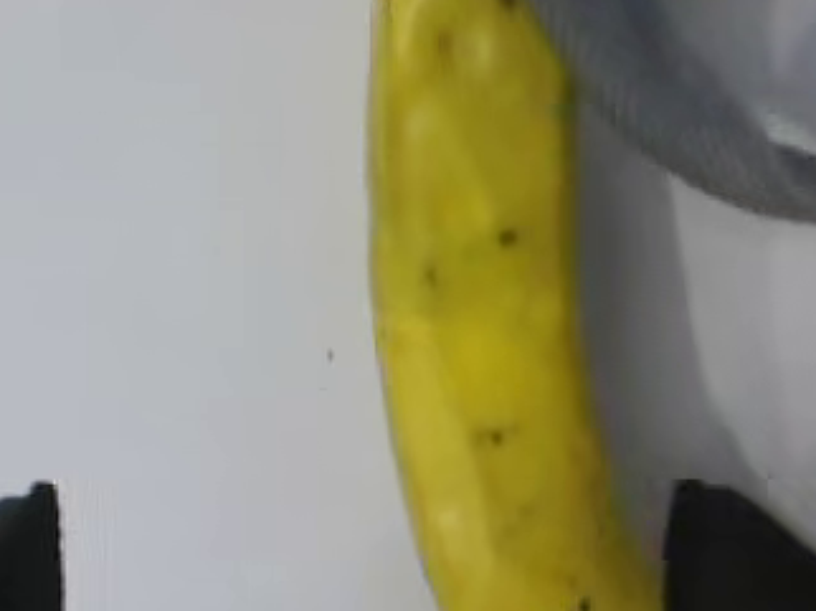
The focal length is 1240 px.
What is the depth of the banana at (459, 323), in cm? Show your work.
Actual size ~ 2.9 cm
Opposite edges: (376, 338), (575, 303)
Size in the image = sqrt((575 - 376)**2 + (338 - 303)**2) = 202 px
Depth = focal length * actual size / size in the image = 1240 * 2.9 / 202 = 17.8 cm
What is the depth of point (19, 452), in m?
0.233
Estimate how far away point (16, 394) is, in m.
0.232
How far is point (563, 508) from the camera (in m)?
0.177
